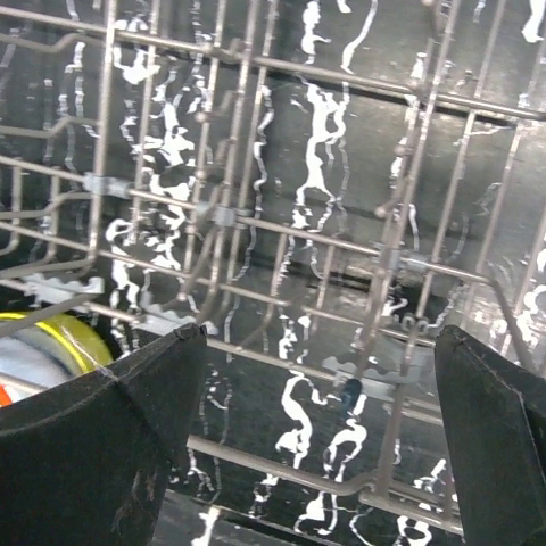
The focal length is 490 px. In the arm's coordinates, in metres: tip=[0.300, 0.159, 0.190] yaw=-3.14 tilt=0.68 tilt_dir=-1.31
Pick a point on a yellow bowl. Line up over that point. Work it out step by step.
Yellow bowl: at (68, 330)
Where the gripper would land: (381, 247)
Error right in the image ≈ -0.211 m
Error up in the image ≈ -0.059 m
Image right, in the arm's axes = (cos(yaw), sin(yaw)) = (cos(-3.14), sin(-3.14)) = (-1.000, -0.002)
Image up, in the arm's axes = (-sin(yaw), cos(yaw)) = (0.002, -1.000)
Move = error right × image right + error up × image up = -0.211 × (-1.000, -0.002) + (-0.059) × (0.002, -1.000) = (0.211, 0.059) m
Target = tip + move = (0.300, 0.159) + (0.211, 0.059) = (0.511, 0.218) m
Length of the move = √(0.211² + 0.059²) = 0.219 m
Lined up to begin with (within 0.02 m)? 0.219 ≥ 0.02, so no
